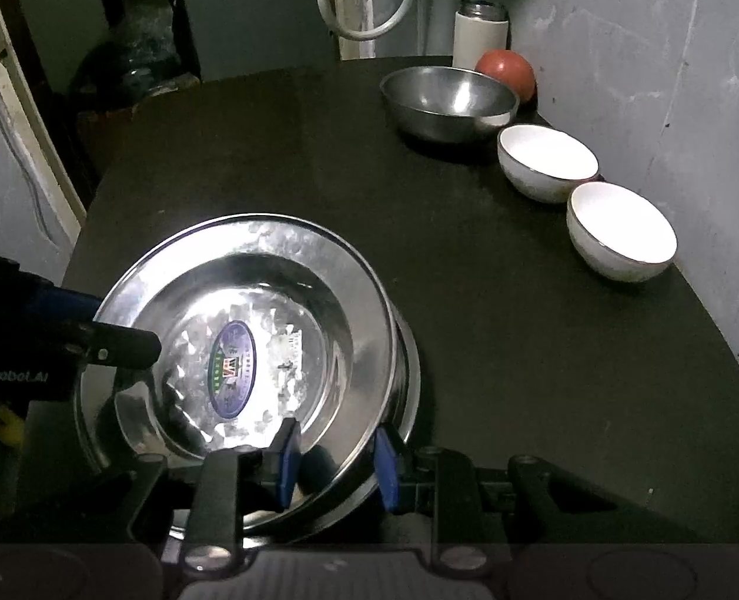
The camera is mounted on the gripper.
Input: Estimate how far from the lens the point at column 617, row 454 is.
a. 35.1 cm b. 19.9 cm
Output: b
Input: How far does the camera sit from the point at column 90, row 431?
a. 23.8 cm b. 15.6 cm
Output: b
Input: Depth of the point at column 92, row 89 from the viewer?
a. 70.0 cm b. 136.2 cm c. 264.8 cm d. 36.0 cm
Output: b
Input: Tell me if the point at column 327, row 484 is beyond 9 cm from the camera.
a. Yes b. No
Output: a
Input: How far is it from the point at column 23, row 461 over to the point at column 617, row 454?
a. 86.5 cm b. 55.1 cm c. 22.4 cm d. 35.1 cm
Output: d
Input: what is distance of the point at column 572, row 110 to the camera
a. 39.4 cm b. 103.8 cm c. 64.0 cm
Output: a
